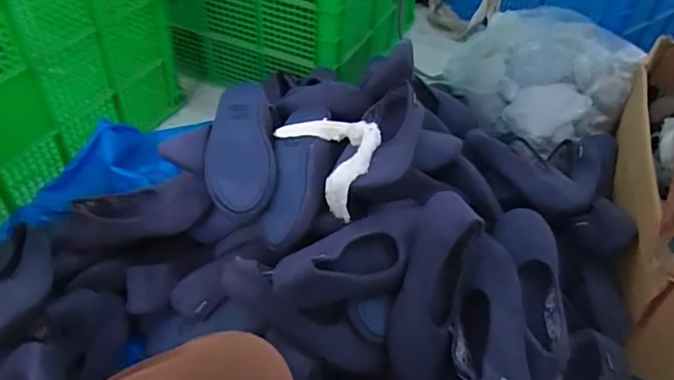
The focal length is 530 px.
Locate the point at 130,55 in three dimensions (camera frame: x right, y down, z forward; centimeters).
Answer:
(-49.2, -32.0, 126.2)

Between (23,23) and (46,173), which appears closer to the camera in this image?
(23,23)

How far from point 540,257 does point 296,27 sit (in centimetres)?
80.1

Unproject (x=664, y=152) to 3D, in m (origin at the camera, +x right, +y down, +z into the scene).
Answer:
(0.614, -0.070, 0.992)

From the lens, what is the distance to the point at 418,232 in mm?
721

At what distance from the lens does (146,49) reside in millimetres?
1256

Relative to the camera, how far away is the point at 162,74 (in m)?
1.30

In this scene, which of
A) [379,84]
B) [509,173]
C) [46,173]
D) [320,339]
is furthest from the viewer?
[46,173]

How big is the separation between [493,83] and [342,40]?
38.6 cm

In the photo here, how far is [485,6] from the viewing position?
1.68 metres

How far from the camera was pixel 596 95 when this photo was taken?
3.892 feet

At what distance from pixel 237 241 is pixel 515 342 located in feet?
1.42

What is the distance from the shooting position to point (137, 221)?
33.70 inches

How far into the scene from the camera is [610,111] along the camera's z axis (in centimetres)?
121.6

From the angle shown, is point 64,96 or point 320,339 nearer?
point 320,339

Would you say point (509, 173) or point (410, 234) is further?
point (509, 173)

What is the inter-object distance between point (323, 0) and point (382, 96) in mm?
372

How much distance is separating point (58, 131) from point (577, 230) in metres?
0.98

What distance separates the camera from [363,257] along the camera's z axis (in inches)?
28.95

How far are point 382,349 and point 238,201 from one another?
11.24 inches

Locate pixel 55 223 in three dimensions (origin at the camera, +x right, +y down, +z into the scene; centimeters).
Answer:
(-53.2, 6.4, 100.1)

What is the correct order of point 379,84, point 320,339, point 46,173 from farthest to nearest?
point 46,173
point 379,84
point 320,339

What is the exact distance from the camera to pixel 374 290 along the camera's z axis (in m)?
0.71
